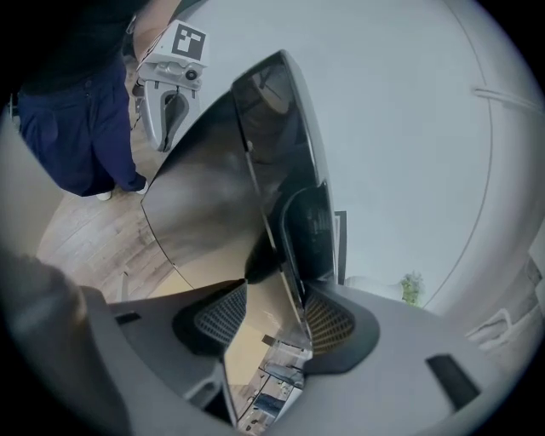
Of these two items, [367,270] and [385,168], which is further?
[367,270]

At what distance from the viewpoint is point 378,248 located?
676 mm

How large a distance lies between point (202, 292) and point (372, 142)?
710 millimetres

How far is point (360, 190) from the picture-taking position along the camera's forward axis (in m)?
0.572

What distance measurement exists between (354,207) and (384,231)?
244mm

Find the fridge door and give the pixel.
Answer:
(212, 196)

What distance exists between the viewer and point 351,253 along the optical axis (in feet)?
2.573

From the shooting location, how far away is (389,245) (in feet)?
2.073

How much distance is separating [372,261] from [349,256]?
0.171 meters

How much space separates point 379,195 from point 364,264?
1.721ft

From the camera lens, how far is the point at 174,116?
0.133 metres

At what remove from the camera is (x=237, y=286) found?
0.094 meters

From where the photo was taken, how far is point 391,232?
1.939 ft

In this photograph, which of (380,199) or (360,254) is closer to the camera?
(380,199)

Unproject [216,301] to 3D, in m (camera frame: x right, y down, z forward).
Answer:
(-0.037, 0.054, 0.069)

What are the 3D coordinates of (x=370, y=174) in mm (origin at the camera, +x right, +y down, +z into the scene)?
(454, -202, 510)

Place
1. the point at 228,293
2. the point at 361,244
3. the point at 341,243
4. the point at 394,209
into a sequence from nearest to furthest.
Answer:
the point at 228,293 < the point at 341,243 < the point at 394,209 < the point at 361,244

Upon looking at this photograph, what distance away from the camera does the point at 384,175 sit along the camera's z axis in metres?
0.481
